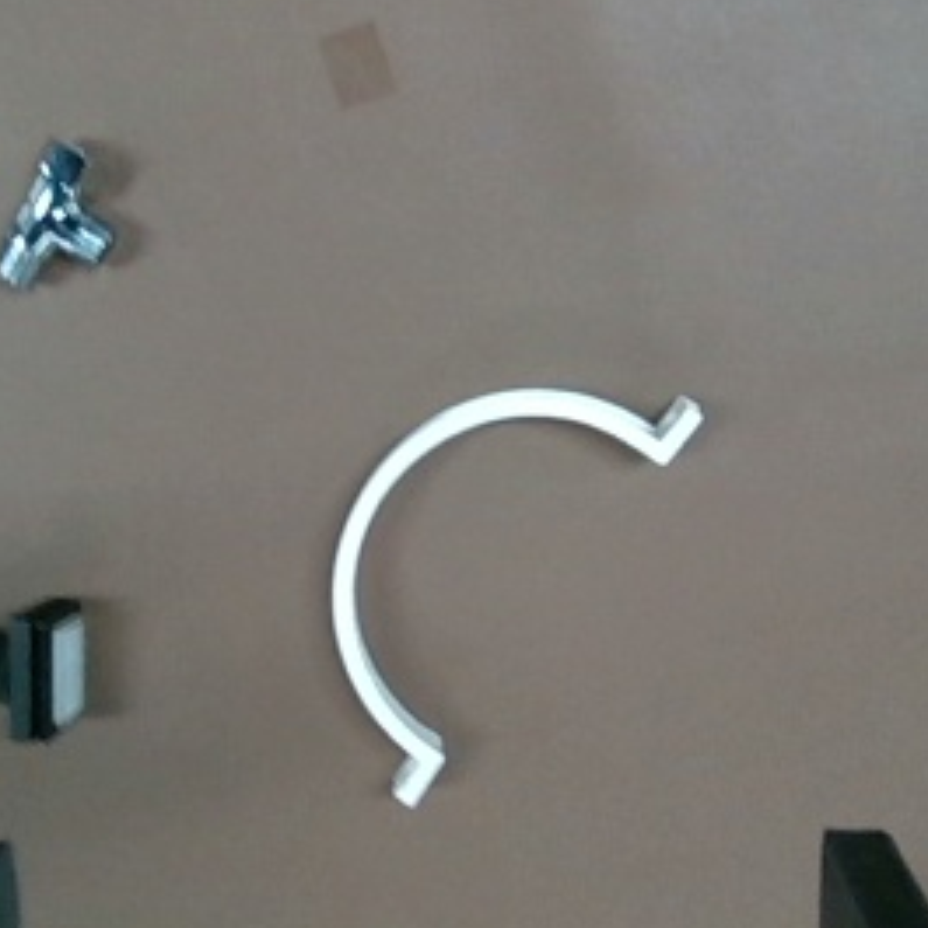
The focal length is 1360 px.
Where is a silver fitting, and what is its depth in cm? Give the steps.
Pixel: (54, 222)
Edges: (21, 206), (111, 246)
Span in the image = √((111 - 21)² + (246 - 206)²) = 98 px
Real span ≈ 3.7 cm
Distance from the camera = focal length × real span / span in the image = 1360 × 3.7 / 98 = 51.3 cm
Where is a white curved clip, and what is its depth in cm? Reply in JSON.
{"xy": [660, 439], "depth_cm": 54.3}
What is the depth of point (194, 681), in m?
0.55
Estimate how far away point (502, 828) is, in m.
0.57
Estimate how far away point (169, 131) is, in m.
0.54
